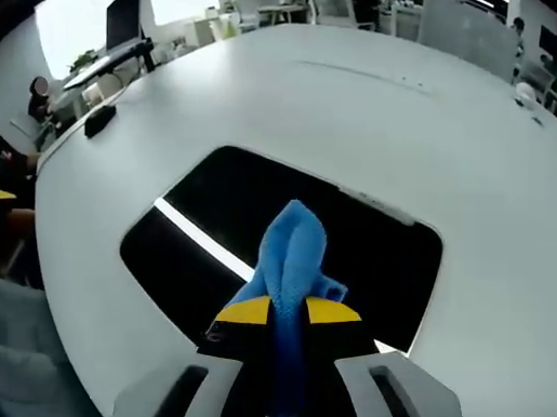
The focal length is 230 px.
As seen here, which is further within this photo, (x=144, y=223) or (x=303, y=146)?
(x=303, y=146)

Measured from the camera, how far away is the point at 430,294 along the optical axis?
0.387ft

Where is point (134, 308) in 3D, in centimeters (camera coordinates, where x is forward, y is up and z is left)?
(13.5, -7.7, 10.7)

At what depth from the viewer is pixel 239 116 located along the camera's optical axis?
0.273m

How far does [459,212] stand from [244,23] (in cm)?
378.6

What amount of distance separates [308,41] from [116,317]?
737 mm

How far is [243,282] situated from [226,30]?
409.1cm

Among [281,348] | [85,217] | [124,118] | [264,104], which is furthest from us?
[124,118]

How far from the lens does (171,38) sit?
3.296m

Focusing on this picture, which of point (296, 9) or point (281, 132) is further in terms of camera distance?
point (296, 9)

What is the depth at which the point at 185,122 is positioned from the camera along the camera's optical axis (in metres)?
0.282

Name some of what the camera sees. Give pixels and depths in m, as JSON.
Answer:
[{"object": "blue cloth", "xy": [291, 255], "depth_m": 0.114}]

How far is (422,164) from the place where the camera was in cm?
19.5

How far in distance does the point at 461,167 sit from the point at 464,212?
0.066m

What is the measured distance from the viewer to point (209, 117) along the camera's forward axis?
0.281 metres

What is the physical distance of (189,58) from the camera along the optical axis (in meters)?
0.552

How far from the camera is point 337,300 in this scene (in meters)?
0.114

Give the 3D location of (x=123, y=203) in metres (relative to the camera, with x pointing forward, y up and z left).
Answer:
(0.200, 0.003, 0.162)
